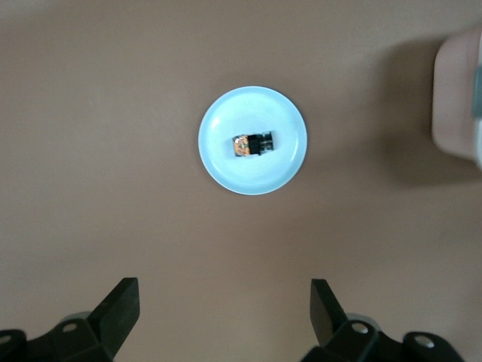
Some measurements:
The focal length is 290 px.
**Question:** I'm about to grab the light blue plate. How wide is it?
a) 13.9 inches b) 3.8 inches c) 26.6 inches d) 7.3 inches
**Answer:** d

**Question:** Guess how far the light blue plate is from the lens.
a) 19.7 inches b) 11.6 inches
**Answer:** a

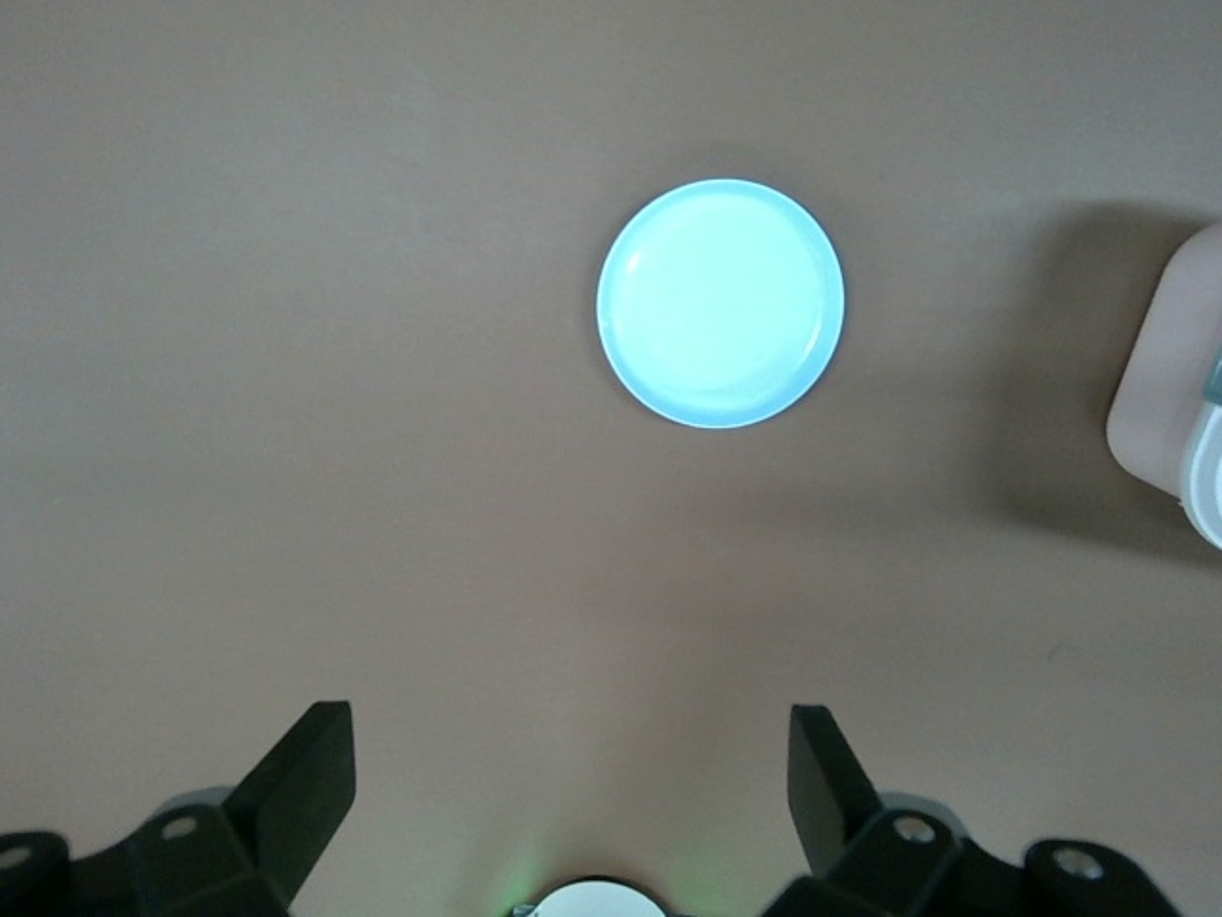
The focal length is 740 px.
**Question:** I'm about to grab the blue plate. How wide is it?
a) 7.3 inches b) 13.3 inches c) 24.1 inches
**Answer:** a

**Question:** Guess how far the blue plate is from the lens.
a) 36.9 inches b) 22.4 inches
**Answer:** b

